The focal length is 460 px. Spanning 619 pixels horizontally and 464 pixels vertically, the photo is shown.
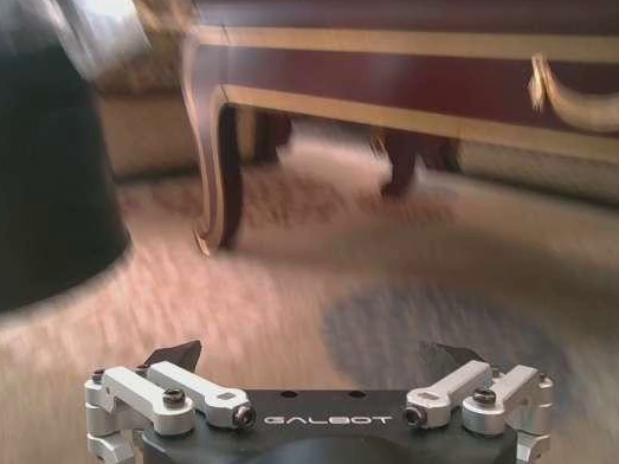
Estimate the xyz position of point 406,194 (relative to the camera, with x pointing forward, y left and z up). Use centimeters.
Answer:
(146.5, -30.2, 11.6)

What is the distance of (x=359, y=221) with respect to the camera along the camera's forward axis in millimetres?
1193

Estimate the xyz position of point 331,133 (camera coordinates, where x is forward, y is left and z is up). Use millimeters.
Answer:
(2574, -122, 544)

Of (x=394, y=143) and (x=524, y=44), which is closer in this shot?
(x=524, y=44)

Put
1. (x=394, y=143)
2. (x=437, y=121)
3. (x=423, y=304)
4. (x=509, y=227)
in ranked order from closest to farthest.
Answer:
(x=437, y=121) → (x=423, y=304) → (x=509, y=227) → (x=394, y=143)

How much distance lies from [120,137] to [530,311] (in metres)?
1.052

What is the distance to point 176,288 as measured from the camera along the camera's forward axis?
77.0 centimetres

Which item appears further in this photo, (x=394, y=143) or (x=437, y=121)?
(x=394, y=143)

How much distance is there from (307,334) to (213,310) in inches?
6.02

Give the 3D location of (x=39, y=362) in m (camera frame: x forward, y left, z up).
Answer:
(0.550, 0.333, -0.162)

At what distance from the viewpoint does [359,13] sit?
60.1cm

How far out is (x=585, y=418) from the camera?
551 millimetres

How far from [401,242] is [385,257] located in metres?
0.115

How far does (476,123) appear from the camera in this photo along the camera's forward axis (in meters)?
0.540

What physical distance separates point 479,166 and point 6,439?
1.642 meters

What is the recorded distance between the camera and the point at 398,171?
1.412 metres

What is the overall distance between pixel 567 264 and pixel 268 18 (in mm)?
814

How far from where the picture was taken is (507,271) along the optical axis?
3.165 ft

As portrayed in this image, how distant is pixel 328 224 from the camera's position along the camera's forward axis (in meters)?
1.151

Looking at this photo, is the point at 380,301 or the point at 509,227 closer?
the point at 380,301

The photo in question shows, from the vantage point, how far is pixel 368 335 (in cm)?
68.6

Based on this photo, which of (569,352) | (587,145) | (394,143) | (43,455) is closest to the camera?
(43,455)

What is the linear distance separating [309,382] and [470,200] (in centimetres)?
109.7
